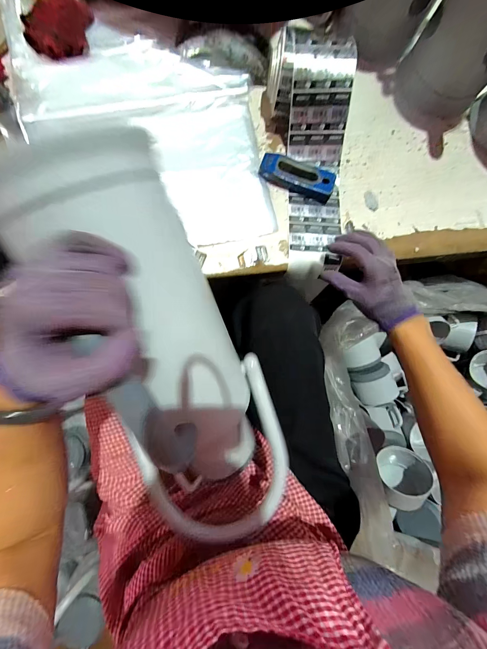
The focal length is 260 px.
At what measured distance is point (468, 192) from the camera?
538mm

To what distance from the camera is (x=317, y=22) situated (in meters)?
0.55

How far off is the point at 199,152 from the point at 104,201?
341 mm

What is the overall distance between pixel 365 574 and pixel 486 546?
109 millimetres

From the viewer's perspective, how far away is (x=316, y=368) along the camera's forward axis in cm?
47.5

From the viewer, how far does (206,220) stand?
0.46 meters

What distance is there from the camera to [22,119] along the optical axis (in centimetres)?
42.6

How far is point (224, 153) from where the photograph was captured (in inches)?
18.82

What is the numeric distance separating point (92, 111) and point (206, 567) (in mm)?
665

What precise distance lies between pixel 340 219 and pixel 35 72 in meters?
0.57

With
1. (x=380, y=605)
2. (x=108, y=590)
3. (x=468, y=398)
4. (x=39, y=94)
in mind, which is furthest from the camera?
(x=39, y=94)

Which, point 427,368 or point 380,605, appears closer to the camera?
point 380,605

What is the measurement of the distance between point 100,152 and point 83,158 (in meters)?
0.02

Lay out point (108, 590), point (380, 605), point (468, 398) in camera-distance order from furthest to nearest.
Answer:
point (108, 590)
point (468, 398)
point (380, 605)

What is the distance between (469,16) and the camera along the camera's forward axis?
42.8 cm

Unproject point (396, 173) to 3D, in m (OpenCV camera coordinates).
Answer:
(0.301, -0.299, 0.522)

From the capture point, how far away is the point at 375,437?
573 mm

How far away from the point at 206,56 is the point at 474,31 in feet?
1.47

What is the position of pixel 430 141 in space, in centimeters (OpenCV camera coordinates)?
(38.5, -37.5, 54.3)

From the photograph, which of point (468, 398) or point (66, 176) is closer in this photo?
point (66, 176)

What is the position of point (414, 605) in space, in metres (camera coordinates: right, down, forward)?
(0.139, 0.228, 0.214)

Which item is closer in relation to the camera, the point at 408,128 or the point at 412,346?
the point at 412,346

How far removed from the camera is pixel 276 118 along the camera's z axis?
48.3cm
